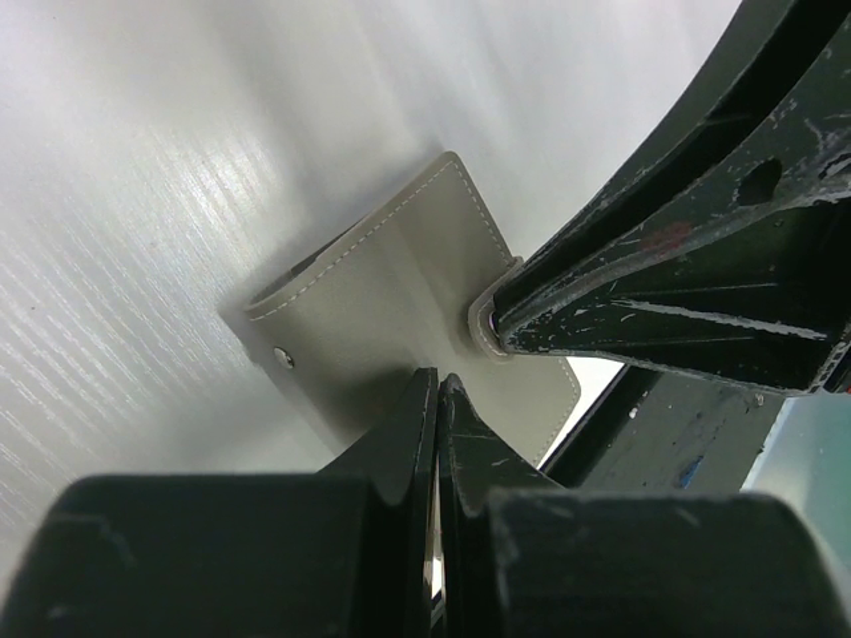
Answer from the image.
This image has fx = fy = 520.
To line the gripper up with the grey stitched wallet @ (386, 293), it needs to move 0.013 m left.
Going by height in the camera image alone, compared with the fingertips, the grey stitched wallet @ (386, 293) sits higher.
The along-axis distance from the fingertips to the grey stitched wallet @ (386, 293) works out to 0.014 m.
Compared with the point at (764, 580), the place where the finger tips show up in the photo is higher.
